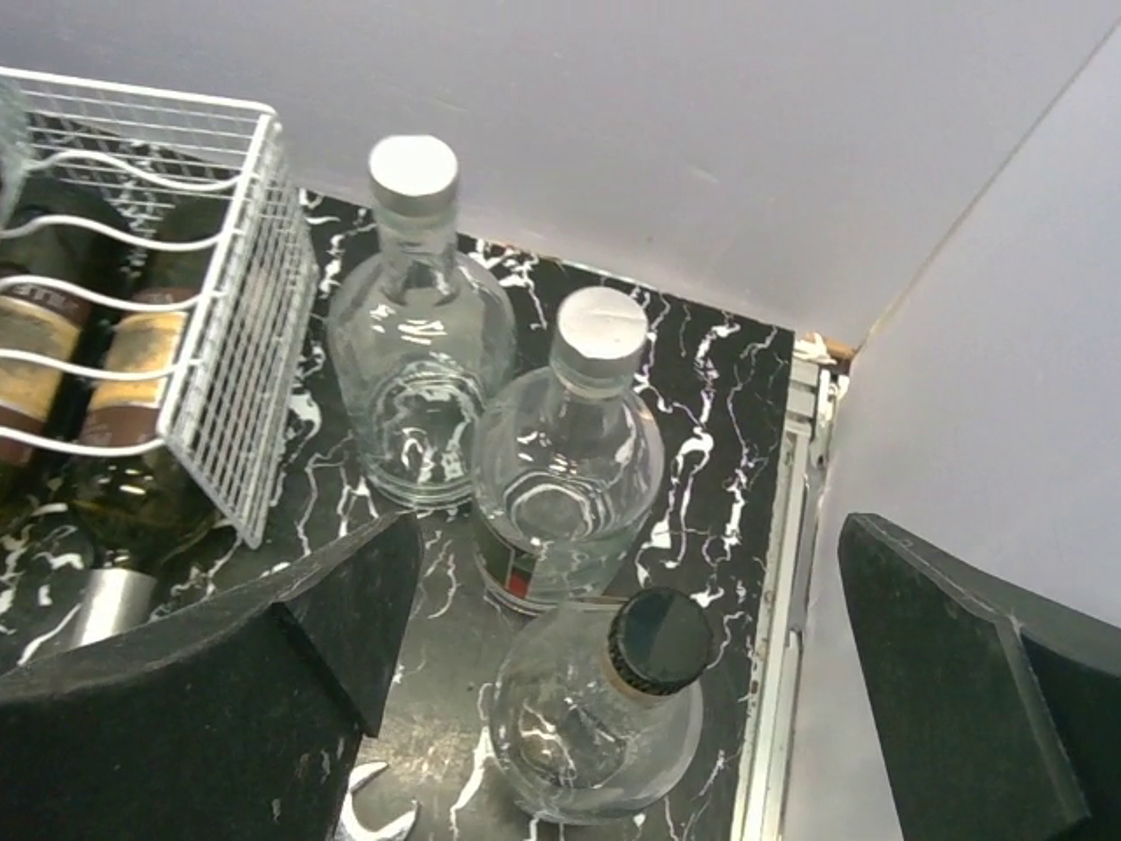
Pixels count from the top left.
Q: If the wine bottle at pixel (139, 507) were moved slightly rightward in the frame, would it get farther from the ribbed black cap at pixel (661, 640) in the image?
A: no
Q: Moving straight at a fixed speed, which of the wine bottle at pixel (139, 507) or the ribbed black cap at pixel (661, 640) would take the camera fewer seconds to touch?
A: the ribbed black cap
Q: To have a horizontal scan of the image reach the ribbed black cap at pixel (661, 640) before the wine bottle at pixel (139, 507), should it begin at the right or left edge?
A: right
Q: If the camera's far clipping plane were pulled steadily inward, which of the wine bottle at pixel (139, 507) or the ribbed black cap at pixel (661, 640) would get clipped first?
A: the wine bottle
